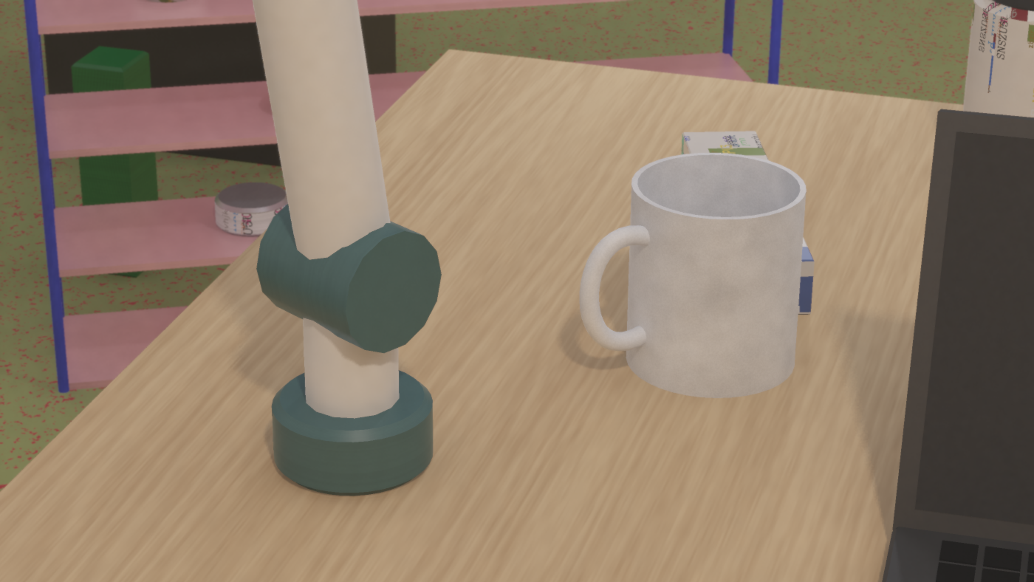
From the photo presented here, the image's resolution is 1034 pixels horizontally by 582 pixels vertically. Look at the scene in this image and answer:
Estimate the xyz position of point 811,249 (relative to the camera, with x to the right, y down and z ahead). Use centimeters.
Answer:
(17.3, -2.4, 132.7)

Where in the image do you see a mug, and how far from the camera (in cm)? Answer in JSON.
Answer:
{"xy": [707, 275], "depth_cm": 112.9}

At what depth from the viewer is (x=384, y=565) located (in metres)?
1.010

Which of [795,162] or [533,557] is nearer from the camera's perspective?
[533,557]

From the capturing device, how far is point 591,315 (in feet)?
3.739

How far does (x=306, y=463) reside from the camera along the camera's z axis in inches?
41.72

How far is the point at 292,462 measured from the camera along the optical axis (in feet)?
3.496

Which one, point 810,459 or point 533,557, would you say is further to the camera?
point 810,459

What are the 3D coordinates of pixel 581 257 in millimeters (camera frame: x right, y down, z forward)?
(38, -20, 1314)

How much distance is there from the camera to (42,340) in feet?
8.684

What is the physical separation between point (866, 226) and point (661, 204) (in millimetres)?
212

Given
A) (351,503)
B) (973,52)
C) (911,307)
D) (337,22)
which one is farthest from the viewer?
(973,52)

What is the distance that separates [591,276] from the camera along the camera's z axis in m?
1.131

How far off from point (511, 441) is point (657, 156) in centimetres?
39.1

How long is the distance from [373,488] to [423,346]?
0.161 metres

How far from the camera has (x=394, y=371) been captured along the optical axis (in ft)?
3.506

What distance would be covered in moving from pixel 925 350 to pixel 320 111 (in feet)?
0.946

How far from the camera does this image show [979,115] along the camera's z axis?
3.256 feet
